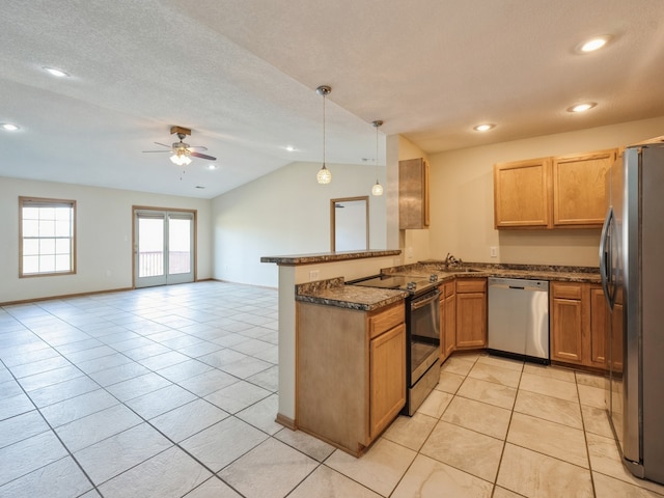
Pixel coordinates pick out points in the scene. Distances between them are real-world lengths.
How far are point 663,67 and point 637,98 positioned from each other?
540 mm

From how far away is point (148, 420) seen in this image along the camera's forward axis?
221cm

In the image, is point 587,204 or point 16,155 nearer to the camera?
point 587,204

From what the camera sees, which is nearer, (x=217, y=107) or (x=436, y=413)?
(x=436, y=413)

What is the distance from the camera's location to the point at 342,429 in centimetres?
192

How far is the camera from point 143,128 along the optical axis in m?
4.51

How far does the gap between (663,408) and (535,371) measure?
1418mm

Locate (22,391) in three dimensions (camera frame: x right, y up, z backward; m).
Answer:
(-2.64, -1.22, -2.63)

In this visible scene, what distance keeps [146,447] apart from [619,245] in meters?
3.14

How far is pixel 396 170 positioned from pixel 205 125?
2.67m

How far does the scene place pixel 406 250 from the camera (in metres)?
3.78

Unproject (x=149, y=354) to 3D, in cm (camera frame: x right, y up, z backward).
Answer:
(-208, -120, -352)

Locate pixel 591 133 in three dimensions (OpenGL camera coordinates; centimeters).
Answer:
(288, 128, -341)

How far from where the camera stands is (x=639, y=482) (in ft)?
5.39

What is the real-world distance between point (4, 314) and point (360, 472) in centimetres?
687

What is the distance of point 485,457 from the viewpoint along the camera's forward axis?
183cm

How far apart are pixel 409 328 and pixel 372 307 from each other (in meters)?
0.58

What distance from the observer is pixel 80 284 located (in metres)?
7.04

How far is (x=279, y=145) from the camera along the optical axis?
5066mm

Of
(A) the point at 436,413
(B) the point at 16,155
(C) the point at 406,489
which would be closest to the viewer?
(C) the point at 406,489

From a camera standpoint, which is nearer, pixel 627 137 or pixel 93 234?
pixel 627 137

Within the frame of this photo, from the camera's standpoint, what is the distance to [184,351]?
11.9ft

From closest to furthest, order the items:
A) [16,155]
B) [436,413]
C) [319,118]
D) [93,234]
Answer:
[436,413] → [319,118] → [16,155] → [93,234]
